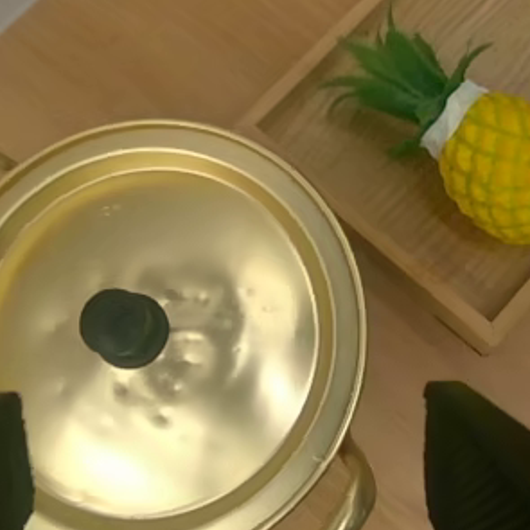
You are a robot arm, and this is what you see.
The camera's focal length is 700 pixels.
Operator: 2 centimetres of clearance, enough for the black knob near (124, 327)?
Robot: No
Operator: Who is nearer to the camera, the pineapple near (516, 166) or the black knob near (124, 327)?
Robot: The black knob
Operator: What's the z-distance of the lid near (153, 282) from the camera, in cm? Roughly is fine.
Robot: 26 centimetres
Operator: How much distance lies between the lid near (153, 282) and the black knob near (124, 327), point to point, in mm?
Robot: 33 millimetres
